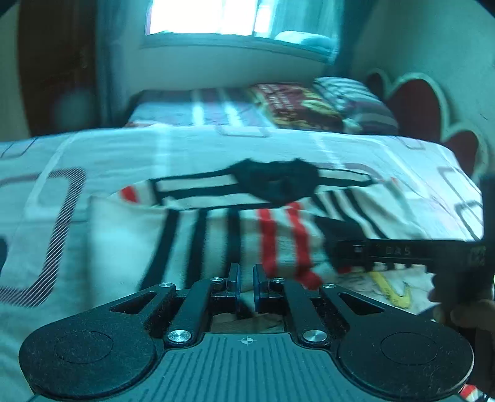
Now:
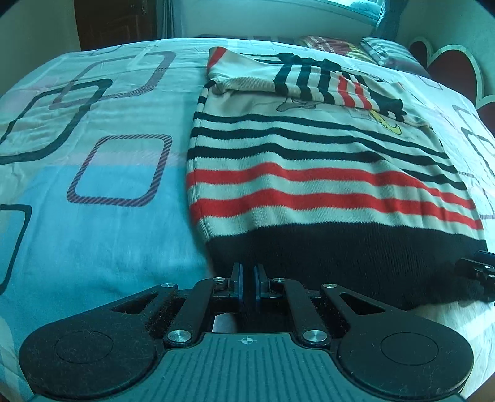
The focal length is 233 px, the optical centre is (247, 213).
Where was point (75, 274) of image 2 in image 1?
out of view
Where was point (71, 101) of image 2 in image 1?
out of view
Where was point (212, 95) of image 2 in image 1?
hidden
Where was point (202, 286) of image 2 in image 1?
on the gripper
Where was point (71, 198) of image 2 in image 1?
out of view
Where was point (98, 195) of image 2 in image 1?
out of view
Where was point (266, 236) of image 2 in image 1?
out of view
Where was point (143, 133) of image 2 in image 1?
out of view
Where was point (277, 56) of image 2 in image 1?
[229, 173]
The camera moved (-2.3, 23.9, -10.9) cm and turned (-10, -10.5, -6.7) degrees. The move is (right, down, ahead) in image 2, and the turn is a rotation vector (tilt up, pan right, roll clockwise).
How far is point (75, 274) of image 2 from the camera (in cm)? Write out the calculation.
Match in image 1: out of view, so can't triangulate
Depth ≈ 15.2 cm
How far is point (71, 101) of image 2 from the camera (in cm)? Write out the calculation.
Match in image 1: out of view, so can't triangulate
Depth ≈ 31.8 cm
